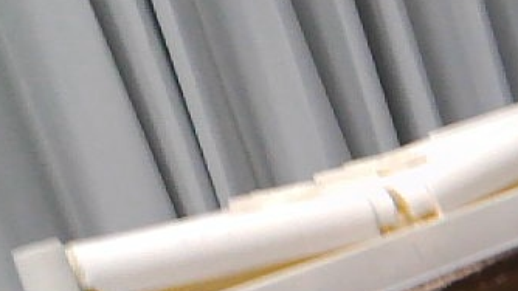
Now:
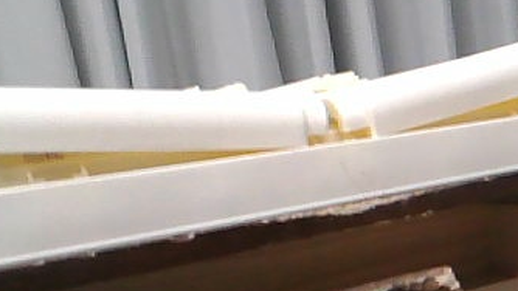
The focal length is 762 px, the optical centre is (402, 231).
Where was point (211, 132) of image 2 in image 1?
[293, 241]
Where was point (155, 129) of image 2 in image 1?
[245, 248]
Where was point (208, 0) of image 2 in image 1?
[263, 70]
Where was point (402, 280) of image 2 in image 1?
out of view
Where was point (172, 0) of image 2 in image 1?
[230, 76]
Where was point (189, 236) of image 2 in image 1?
out of view
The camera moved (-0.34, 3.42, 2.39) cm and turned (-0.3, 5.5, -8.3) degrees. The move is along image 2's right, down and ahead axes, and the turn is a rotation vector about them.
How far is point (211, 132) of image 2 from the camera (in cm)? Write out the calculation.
Same point in image 1: (293, 241)
Lens distortion: small
Corrected for the turn = (293, 241) rotated by (0.3, -5.5, 8.3) degrees = (217, 216)
Parallax in y = 216 - 132 = 84 px
Pixels from centre = 216 - 231 = -15 px
Depth = (focal length * move down - pixels from centre * move ahead) / parallax = (762 * 3.42 - (-15) * 2.39) / 84 = (2606.04 - (-35.85)) / 84 = 2641.89 / 84 = 31.5 cm
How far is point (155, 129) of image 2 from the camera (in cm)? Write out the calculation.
Same point in image 1: (245, 248)
Lens distortion: small
Corrected for the turn = (245, 248) rotated by (0.3, -5.5, 8.3) degrees = (167, 216)
Parallax in y = 216 - 129 = 87 px
Pixels from centre = 216 - 231 = -15 px
Depth = (focal length * move down - pixels from centre * move ahead) / parallax = (762 * 3.42 - (-15) * 2.39) / 87 = (2606.04 - (-35.85)) / 87 = 2641.89 / 87 = 30.4 cm
